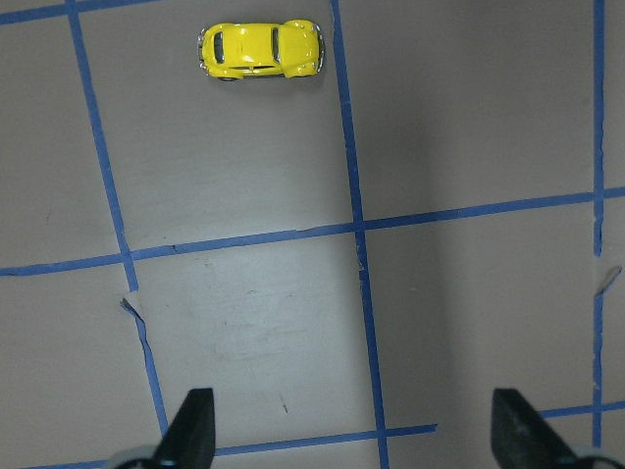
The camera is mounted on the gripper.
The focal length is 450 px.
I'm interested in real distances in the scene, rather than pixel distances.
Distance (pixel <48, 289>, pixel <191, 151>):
21.3 cm
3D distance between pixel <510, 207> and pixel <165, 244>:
35.2 cm
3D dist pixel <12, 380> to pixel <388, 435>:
42.0 cm
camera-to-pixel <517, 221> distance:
45.8 cm
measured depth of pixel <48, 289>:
47.6 cm
